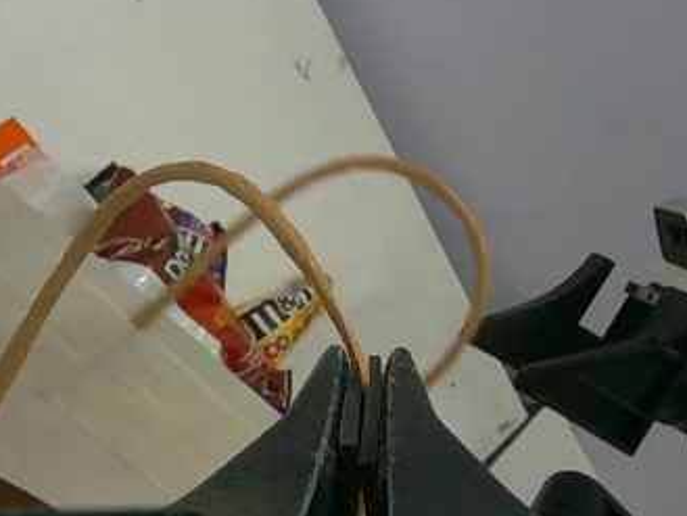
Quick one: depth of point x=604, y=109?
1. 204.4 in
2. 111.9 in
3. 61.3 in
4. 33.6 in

4

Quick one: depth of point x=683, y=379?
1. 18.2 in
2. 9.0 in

1

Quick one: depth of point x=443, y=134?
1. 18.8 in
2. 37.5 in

2

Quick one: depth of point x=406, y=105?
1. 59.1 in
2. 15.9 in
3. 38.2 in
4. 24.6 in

3

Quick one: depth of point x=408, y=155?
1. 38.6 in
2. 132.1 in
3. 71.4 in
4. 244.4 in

1

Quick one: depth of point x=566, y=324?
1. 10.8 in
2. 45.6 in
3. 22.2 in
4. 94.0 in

3

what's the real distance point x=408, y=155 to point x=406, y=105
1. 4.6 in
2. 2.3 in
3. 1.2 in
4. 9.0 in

2

